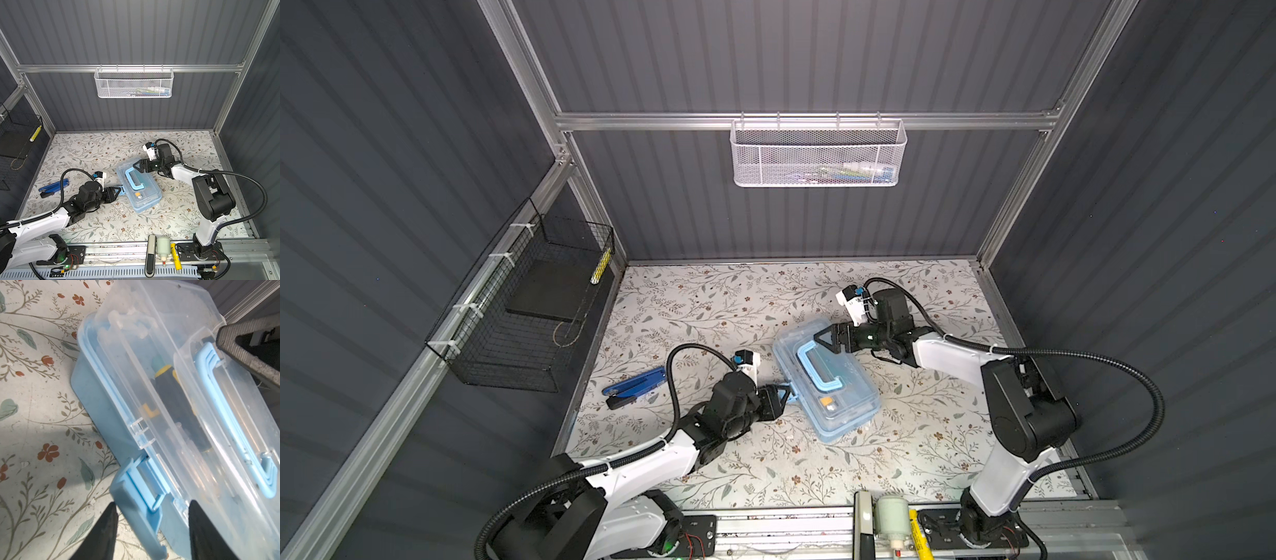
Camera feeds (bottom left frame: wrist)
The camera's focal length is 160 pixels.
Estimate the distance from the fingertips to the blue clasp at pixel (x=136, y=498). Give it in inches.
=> 0.4in
